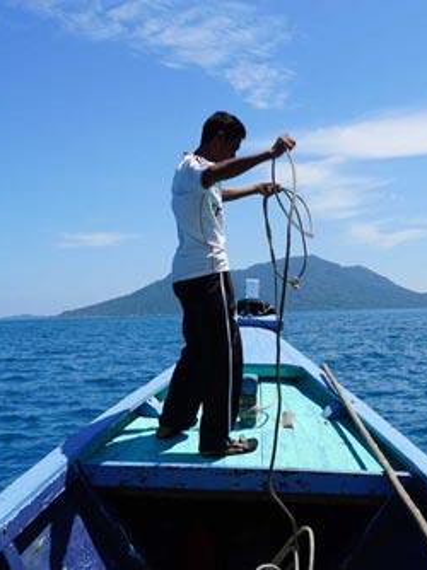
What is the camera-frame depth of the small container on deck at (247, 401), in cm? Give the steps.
Edges: (252, 374), (246, 428)
True size parallel to the image plane ≈ 37.4 cm
Size in the image = √((252 − 246)² + (428 − 374)²) = 54 px
Focal length ≈ 530 px
Depth = focal length × true size ÷ size in the image = 530 × 37.4 ÷ 54 = 367.1 cm
